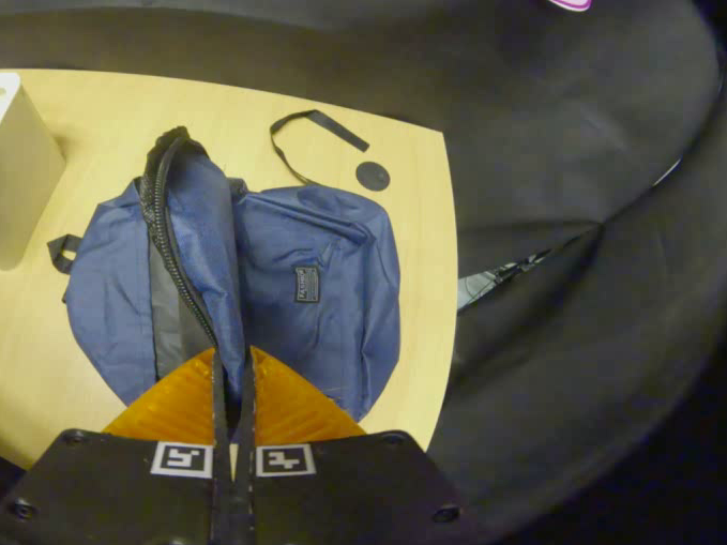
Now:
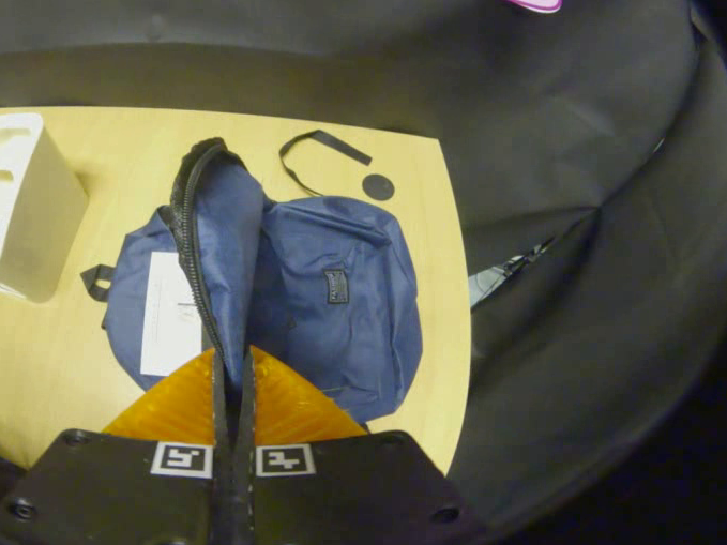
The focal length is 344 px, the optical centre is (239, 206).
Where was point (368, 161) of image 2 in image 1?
[365, 147]
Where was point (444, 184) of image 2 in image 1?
[444, 180]
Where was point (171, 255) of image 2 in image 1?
[141, 230]
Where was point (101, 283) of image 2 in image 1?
[67, 253]
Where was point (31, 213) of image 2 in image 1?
[0, 177]
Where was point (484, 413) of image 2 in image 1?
[457, 423]
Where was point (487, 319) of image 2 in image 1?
[472, 326]
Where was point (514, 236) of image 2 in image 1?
[510, 243]
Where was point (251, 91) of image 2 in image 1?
[246, 64]
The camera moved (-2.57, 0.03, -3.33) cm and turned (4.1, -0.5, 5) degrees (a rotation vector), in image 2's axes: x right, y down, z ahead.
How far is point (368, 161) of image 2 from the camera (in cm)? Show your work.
Match in image 1: (365, 147)
Lens distortion: too large to triangulate
Estimated depth ≈ 57.7 cm
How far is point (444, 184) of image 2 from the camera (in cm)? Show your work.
Match in image 1: (444, 180)
Lens distortion: too large to triangulate
Estimated depth ≈ 53.8 cm
